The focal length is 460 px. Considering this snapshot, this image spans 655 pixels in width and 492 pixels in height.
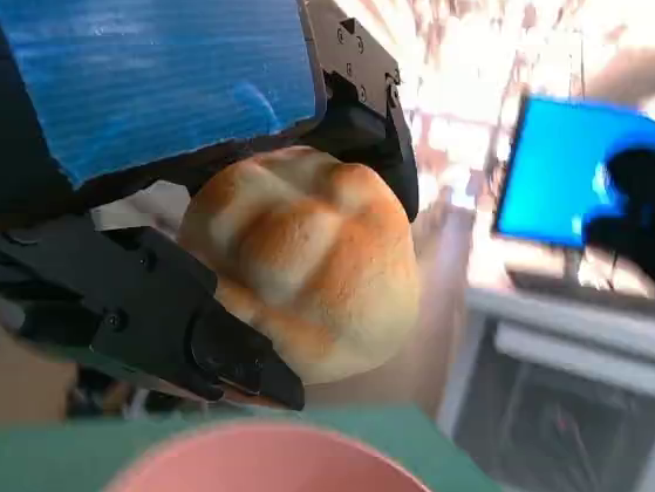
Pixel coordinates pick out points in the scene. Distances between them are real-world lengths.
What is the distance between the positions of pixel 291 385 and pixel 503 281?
109.8cm

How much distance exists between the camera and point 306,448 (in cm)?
31.8

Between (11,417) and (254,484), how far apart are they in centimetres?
117.6

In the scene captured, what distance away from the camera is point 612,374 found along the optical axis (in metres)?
1.029

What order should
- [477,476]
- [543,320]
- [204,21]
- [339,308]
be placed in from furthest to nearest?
[543,320] > [477,476] > [339,308] > [204,21]

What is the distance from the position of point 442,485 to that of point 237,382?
1.378 feet

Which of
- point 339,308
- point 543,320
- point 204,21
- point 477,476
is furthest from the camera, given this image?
point 543,320

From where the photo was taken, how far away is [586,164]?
107.6 cm

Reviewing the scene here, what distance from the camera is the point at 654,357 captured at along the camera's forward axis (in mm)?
1004

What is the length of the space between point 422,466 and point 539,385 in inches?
35.23

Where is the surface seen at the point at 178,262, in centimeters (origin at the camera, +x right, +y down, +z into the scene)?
(-2.9, 0.3, 8.9)

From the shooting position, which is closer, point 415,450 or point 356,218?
point 356,218

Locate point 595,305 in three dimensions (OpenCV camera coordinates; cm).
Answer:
(64.1, 14.2, 108.8)

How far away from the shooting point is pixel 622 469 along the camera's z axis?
1.161 m

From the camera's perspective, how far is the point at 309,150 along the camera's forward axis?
0.139m

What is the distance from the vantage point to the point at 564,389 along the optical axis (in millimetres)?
1190

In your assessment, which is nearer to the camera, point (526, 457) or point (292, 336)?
point (292, 336)

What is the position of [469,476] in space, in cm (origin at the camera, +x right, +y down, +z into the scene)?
(14.6, 23.7, 46.6)

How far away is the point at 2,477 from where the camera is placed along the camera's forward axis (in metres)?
0.342

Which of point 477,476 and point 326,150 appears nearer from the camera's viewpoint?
point 326,150

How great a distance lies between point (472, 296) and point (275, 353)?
1017 millimetres

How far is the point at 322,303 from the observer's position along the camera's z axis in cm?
12.2

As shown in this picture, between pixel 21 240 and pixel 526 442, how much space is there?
4.731 feet
